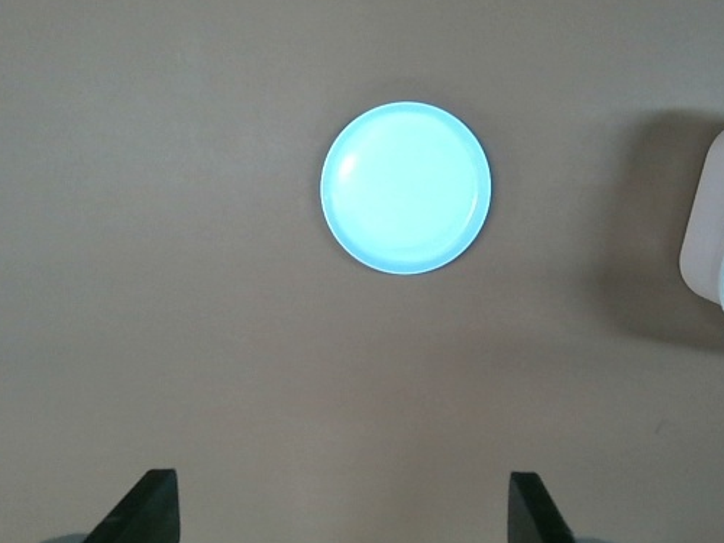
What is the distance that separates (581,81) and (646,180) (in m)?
0.13

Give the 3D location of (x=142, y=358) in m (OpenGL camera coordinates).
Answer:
(-0.265, -0.105, -0.681)

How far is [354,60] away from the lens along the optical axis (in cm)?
61.8

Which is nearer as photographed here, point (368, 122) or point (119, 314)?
point (368, 122)

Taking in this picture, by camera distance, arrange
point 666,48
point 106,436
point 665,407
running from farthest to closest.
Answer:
point 106,436 > point 665,407 > point 666,48

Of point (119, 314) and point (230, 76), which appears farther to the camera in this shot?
point (119, 314)

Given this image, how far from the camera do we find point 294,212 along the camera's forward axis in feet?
2.12

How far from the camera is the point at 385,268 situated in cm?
62.9

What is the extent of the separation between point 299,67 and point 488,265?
11.99 inches

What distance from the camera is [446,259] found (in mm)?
624

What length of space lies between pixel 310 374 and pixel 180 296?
0.18 m

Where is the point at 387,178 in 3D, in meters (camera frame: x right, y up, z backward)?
(0.028, 0.102, -0.626)

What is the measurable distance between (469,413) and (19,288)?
56.0 centimetres

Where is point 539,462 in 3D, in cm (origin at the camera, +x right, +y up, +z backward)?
(21.5, -23.2, -66.4)

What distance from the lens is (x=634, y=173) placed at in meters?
0.61

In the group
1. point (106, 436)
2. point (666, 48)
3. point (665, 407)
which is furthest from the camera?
point (106, 436)

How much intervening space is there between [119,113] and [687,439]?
2.499ft

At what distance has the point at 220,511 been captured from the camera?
702 mm

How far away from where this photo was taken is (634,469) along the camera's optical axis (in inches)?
25.88

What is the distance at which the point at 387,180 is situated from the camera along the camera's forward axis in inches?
24.65

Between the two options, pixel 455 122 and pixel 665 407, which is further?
pixel 665 407

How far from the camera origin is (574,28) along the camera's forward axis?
59.7 cm

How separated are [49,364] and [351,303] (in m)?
0.38
